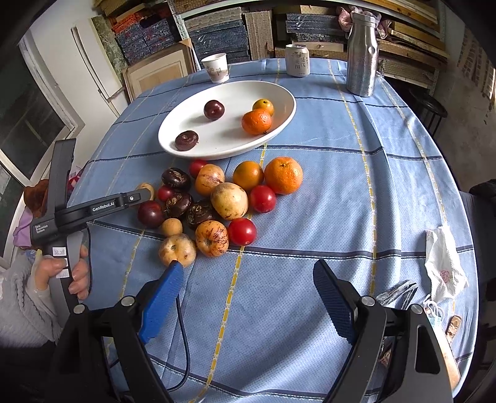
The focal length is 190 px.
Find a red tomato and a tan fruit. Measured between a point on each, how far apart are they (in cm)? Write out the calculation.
Red tomato: pixel (241, 231), depth ≈ 20.0 cm
Tan fruit: pixel (228, 197), depth ≈ 20.6 cm
Offset across the image ≈ 3.9 cm
Depth offset = 20.6 - 20.0 = 0.6 cm
Total distance = √(offset across the image² + depth offset²) = √(3.9² + 0.6²) = 3.9 cm
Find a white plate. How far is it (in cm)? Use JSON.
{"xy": [223, 137], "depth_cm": 30.4}
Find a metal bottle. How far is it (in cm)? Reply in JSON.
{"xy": [359, 64], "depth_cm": 27.2}
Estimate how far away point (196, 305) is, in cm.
19.1
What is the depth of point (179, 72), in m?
1.026
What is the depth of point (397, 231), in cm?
17.4
